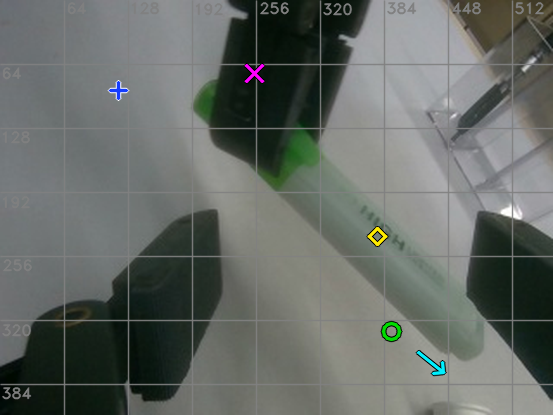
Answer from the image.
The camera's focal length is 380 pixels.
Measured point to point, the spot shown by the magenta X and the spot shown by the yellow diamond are 6.0 centimeters apart.
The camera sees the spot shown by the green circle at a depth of 19.1 centimeters.
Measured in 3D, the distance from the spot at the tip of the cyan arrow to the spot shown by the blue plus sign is 21.9 centimeters.
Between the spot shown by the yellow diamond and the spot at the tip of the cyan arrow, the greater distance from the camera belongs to the spot at the tip of the cyan arrow.
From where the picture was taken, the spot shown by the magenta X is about 9.8 centimeters away.
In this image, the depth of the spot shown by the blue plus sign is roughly 18.8 centimeters.
